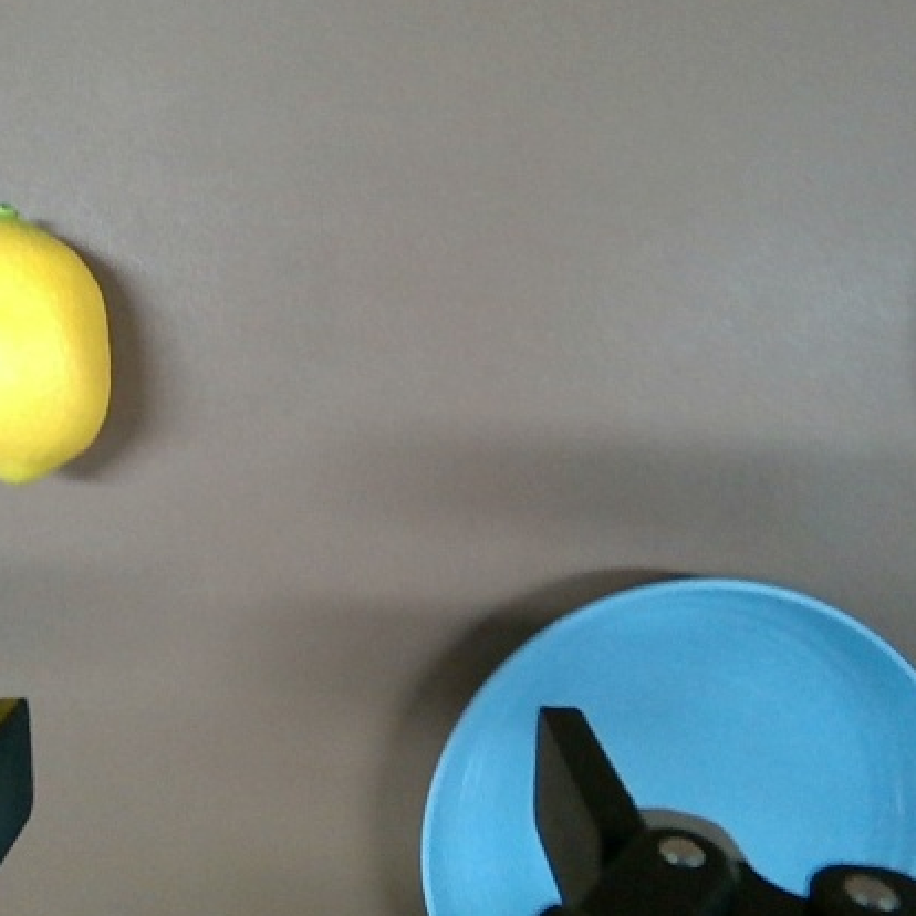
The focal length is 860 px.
Aligning with the lemon at 9,346. Lateral correction? Vertical correction?
88 millimeters to the left, then 77 millimeters up.

Lateral offset direction of the blue plate at 729,724 relative to the TCP: left or right?
Right.

Let me know the depth of the lemon at 9,346.
256 millimeters.

what's the forward distance to the blue plate at 729,724 from the fingertips along the tool axis
149 millimeters.

